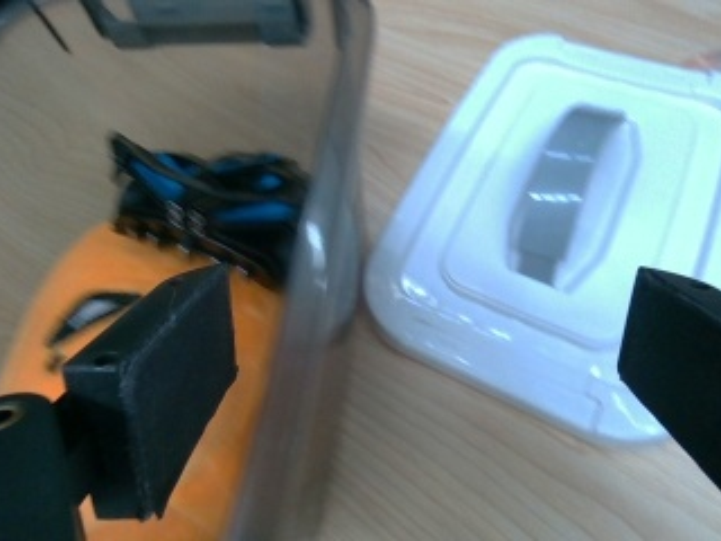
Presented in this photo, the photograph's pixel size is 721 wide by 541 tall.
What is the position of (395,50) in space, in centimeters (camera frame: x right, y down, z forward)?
(2.6, -15.9, 35.3)

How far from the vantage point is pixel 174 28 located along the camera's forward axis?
22.1 cm

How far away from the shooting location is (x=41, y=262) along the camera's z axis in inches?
12.02

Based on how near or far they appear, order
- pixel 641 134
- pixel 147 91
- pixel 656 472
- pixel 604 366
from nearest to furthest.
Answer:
pixel 656 472, pixel 604 366, pixel 641 134, pixel 147 91

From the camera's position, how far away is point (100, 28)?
0.226m

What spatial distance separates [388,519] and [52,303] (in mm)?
157

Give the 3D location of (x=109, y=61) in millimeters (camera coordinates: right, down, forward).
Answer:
(-198, -165, 391)

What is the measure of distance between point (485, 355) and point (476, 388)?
1.7cm

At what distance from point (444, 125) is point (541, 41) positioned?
0.094 metres

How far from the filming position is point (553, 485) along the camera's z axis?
0.207m

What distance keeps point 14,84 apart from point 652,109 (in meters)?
0.467

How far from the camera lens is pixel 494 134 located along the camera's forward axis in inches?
11.97

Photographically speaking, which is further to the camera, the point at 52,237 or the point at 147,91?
the point at 147,91

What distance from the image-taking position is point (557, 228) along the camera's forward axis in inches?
9.04

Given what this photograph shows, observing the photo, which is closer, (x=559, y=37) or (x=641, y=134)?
(x=641, y=134)

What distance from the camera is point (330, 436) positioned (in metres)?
0.231

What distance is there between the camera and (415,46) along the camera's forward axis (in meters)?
0.353
